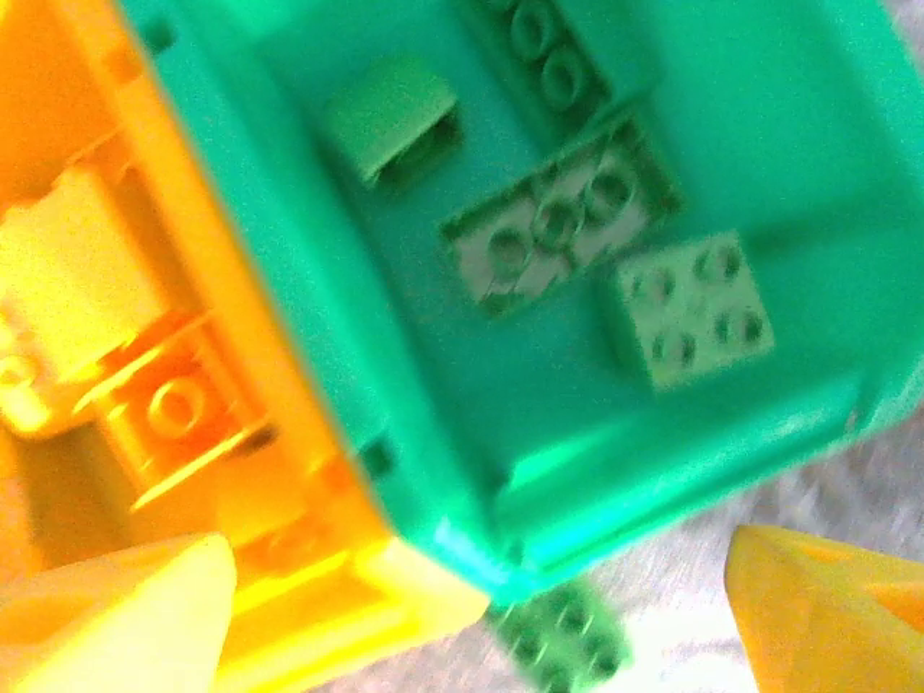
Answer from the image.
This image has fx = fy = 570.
Q: If I flick the orange bin near (58, 87) sideways toward whichever left-or-right border of the image is farthest, does it go left or right?
A: Right
Q: If the picture stays fixed, which way must the frame move to put the green bin near (809, 130) in the centre, right or left?
A: Right
